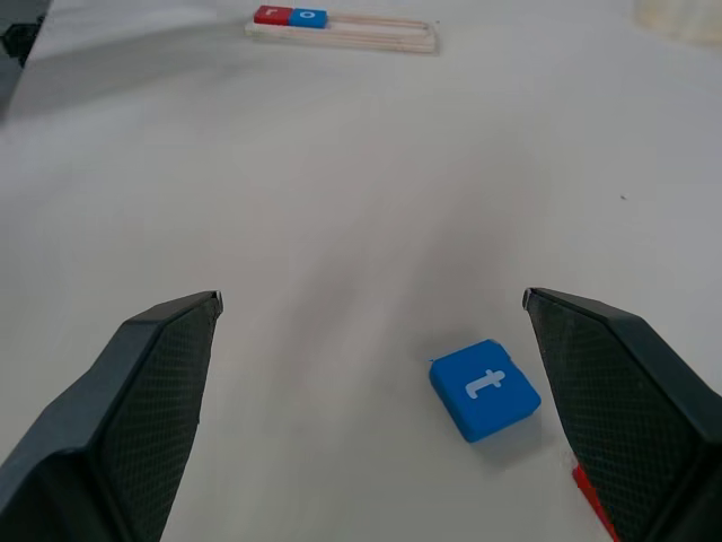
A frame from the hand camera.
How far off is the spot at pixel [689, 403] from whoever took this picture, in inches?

2.3

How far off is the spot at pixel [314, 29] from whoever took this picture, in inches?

16.6

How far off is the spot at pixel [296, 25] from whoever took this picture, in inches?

16.8

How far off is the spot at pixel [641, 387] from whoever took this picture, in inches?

2.5

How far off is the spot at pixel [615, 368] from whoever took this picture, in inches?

2.8

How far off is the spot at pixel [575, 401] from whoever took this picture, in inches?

3.2

